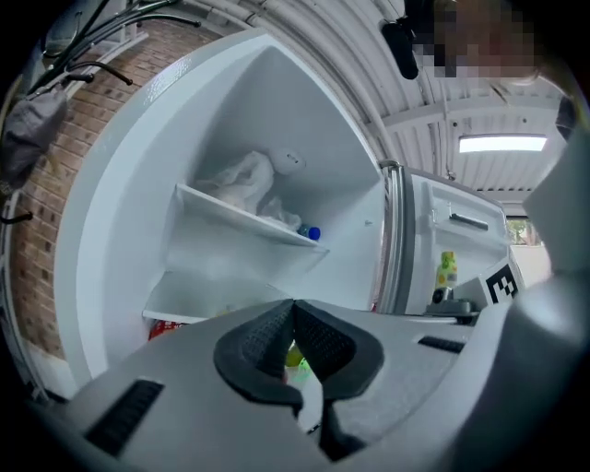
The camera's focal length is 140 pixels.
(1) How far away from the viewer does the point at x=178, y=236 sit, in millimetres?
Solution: 373 millimetres
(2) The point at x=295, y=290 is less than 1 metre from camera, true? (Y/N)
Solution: Y
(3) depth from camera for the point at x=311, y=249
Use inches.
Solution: 18.9 inches
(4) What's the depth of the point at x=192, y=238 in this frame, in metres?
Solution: 0.404 metres
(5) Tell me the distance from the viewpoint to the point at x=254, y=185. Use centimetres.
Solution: 36.0 centimetres
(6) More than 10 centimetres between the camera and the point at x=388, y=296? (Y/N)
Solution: Y
